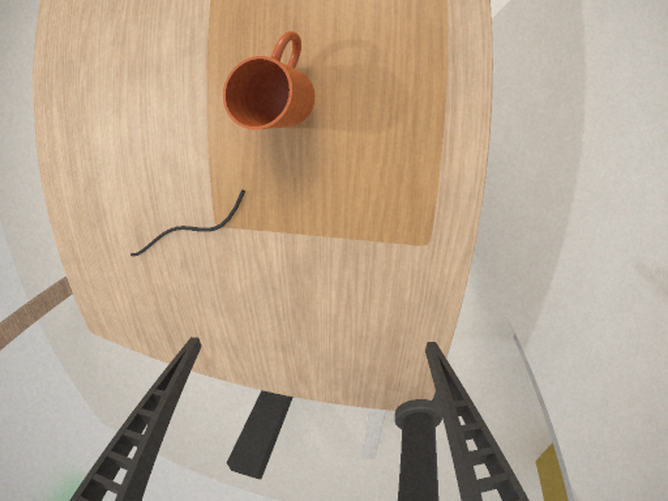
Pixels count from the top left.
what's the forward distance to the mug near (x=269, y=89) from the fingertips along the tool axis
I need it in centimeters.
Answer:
I'd say 29.5 centimeters.
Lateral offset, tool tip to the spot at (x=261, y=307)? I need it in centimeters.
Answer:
Should be 10.9 centimeters to the left.
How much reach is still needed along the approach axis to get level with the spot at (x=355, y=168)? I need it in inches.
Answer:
It's 10.9 inches.
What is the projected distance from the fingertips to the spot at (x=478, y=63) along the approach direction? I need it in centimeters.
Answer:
Approx. 25.9 centimeters.
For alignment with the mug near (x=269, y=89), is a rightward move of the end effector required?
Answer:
No
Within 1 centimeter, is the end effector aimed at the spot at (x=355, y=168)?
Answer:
No
